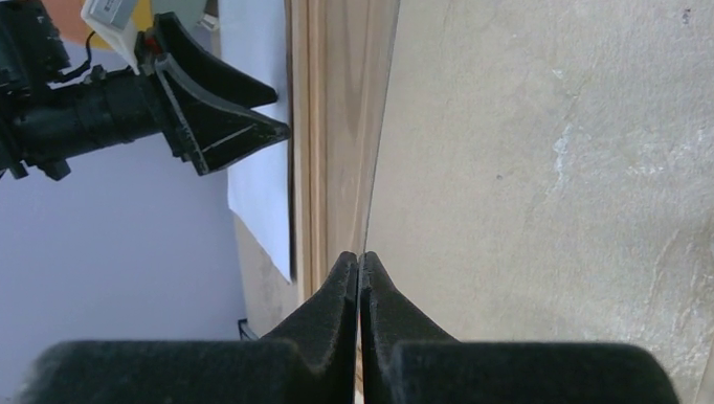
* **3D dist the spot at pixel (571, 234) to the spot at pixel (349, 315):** 4.7 inches
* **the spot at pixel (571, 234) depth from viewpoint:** 7.0 inches
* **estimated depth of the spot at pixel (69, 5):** 22.5 inches
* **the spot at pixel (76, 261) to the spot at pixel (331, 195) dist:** 21.2 inches
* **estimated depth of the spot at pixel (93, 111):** 14.3 inches
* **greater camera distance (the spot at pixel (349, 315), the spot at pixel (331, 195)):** The spot at pixel (331, 195)
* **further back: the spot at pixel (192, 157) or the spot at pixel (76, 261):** The spot at pixel (76, 261)
